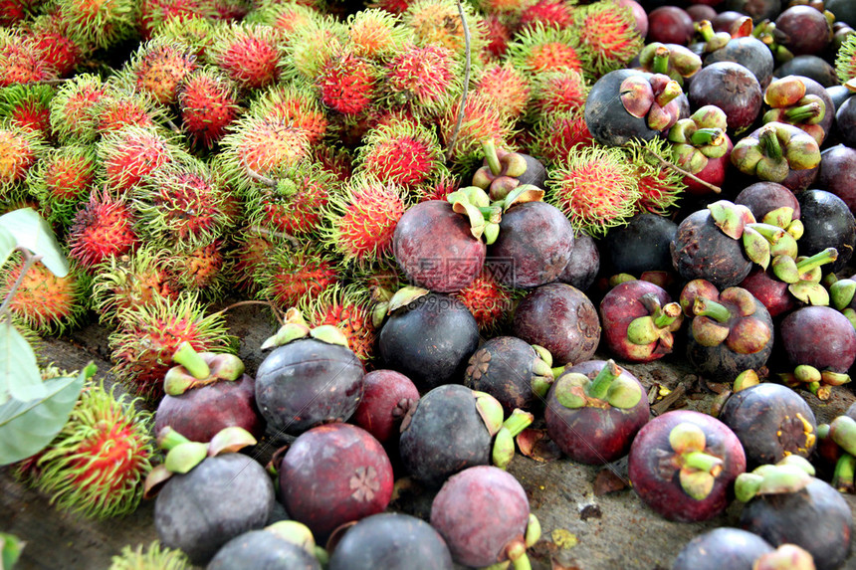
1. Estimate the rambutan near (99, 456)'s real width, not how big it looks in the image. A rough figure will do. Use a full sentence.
The width of the rambutan near (99, 456) is 49 millimeters.
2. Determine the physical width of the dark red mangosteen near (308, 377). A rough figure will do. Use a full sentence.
The breadth of the dark red mangosteen near (308, 377) is about 58 millimeters.
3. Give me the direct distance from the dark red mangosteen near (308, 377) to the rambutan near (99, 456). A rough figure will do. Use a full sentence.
The Euclidean distance from the dark red mangosteen near (308, 377) to the rambutan near (99, 456) measures 104 millimeters.
